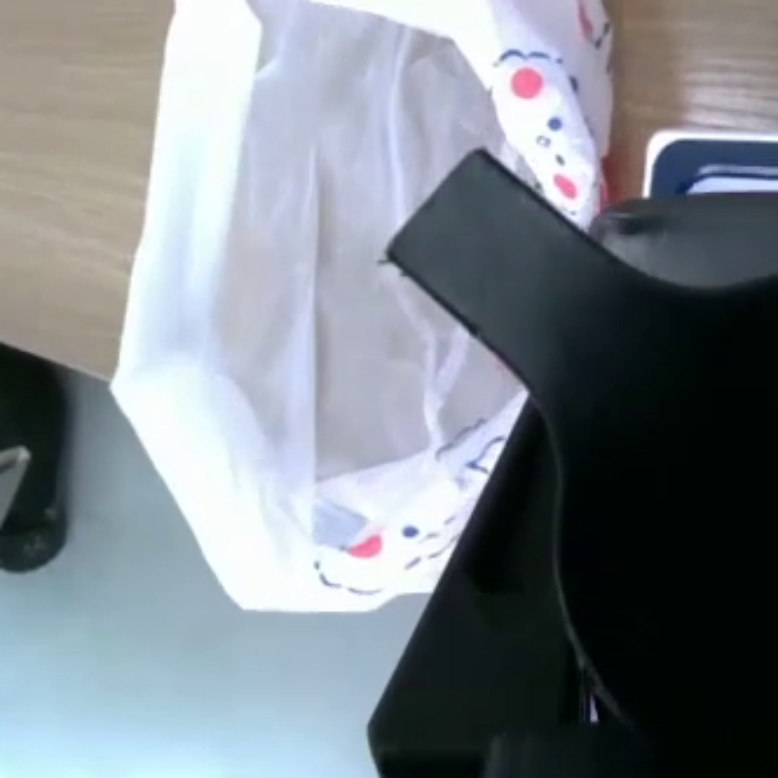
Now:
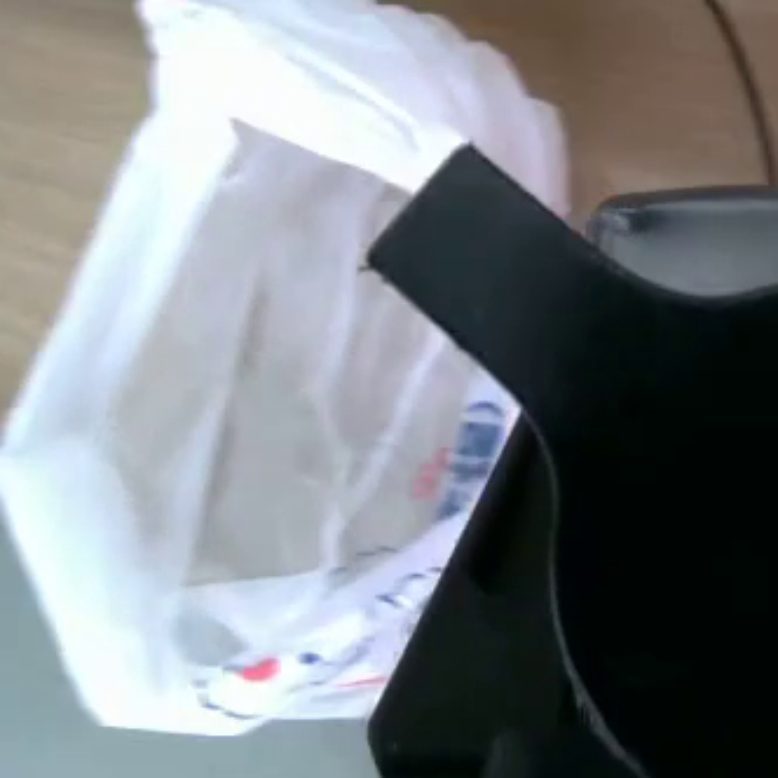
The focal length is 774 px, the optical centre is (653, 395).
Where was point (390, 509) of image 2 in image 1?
[479, 381]
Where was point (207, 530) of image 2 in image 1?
[323, 426]
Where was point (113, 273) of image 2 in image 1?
[180, 187]
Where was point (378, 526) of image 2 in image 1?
[471, 398]
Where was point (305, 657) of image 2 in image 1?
[407, 531]
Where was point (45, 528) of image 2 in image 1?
[170, 439]
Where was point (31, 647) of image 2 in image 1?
hidden
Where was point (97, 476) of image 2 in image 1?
[208, 387]
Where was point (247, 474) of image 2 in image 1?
[346, 367]
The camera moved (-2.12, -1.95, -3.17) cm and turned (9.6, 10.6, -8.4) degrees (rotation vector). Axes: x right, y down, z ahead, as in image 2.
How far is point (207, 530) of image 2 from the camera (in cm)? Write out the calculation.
Match in image 1: (323, 426)
Lens distortion: small
Without the rotation = (323, 426) rotated by (-9.6, -10.6, 8.4) degrees = (118, 502)
Disparity in x = 118 - 207 = -89 px
Pixels from centre = 118 - 653 = -535 px
Depth = (focal length * move right - pixels from centre * move ahead) / disparity = (774 * (-2.12) - (-535) * (-3.17)) / (-89) = (-1640.88 - 1695.95) / (-89) = -3336.83 / (-89) = 37.5 cm
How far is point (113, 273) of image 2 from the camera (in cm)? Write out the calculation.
Match in image 1: (180, 187)
Lens distortion: small
Without the rotation = (180, 187) rotated by (-9.6, -10.6, 8.4) degrees = (14, 219)
Disparity in x = 14 - 113 = -99 px
Pixels from centre = 14 - 653 = -639 px
Depth = (focal length * move right - pixels from centre * move ahead) / disparity = (774 * (-2.12) - (-639) * (-3.17)) / (-99) = (-1640.88 - 2025.63) / (-99) = -3666.51 / (-99) = 37.0 cm
